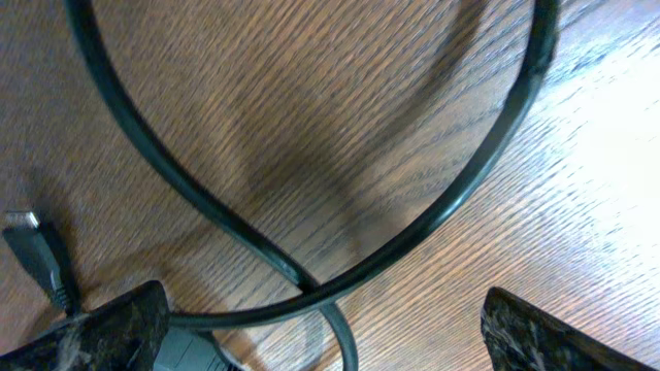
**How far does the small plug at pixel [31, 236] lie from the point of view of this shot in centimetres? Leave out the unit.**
12.7

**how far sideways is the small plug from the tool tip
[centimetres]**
left 11.4

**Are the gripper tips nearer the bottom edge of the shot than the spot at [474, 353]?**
no

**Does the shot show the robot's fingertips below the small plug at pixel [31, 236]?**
yes

